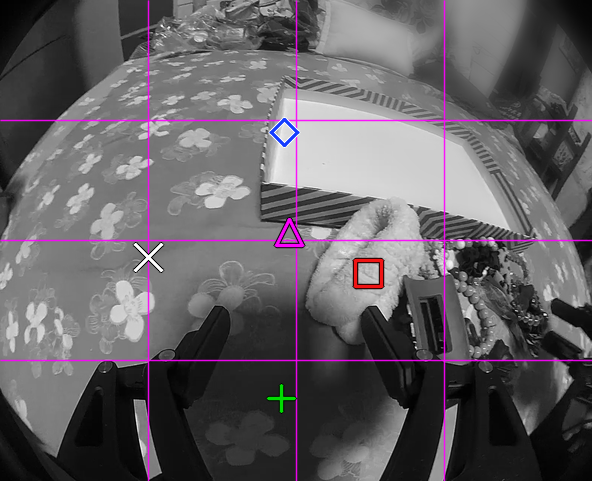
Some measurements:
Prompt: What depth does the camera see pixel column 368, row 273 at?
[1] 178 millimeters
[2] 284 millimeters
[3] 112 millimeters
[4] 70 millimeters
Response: 3

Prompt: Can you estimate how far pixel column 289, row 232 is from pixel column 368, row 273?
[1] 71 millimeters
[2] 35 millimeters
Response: 1

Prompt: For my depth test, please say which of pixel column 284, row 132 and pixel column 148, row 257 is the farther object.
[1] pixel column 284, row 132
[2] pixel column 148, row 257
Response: 1

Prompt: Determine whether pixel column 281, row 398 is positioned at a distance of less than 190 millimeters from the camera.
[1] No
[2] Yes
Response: 2

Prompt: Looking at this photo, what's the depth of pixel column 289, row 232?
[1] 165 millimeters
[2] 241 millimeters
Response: 1

